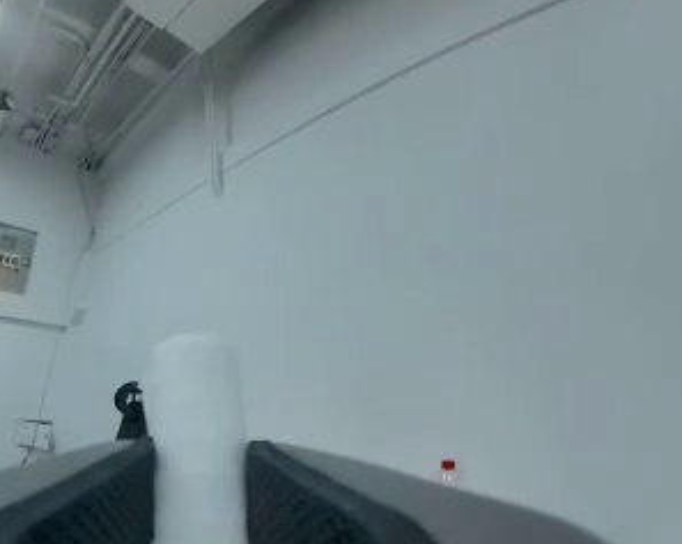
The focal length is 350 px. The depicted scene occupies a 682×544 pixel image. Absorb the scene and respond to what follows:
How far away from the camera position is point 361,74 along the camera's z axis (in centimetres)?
132.6

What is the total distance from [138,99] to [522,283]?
2870 mm

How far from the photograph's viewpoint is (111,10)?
1.615m

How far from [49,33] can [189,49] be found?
41.90 inches

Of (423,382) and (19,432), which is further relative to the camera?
(19,432)

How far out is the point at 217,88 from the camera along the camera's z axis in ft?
6.294

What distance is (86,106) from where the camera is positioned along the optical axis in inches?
82.37

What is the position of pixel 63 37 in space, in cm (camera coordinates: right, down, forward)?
(-181.4, -174.9, 162.0)

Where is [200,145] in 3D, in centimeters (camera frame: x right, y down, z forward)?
(-77.8, -75.6, 183.7)

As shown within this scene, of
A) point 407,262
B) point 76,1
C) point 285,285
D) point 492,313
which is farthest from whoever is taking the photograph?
point 76,1

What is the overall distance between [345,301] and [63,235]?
106.36 inches

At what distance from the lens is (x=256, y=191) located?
1478 mm

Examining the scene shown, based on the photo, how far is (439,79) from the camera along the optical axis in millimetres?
1140

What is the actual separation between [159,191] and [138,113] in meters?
0.905

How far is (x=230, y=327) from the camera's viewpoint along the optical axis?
53.50 inches

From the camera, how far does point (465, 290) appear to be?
0.963 m

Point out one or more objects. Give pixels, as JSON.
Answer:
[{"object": "cylinder", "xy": [205, 471]}]
